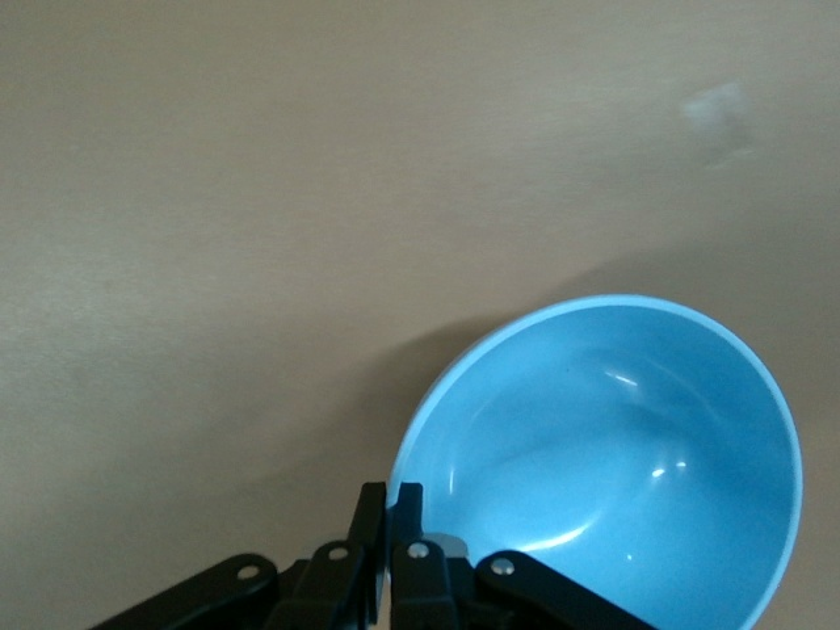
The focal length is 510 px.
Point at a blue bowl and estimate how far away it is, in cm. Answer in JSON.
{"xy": [608, 439], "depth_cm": 18.4}
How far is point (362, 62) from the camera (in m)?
0.195
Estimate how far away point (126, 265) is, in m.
0.200
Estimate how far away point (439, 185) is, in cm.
20.3
